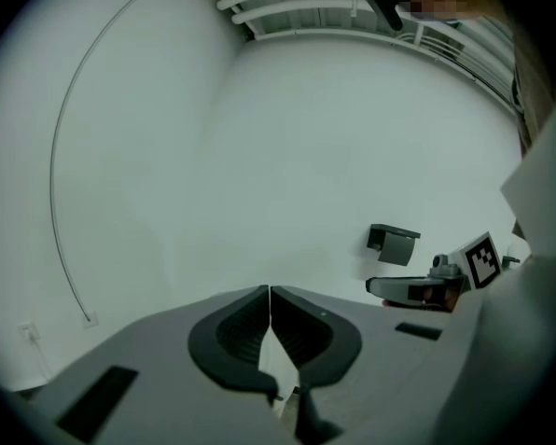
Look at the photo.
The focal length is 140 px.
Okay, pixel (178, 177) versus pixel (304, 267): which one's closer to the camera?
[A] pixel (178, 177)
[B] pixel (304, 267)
B
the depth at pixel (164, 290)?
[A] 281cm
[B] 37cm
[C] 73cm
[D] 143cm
C
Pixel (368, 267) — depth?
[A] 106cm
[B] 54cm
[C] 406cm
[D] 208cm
B
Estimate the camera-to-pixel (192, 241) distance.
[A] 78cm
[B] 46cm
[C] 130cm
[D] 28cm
A
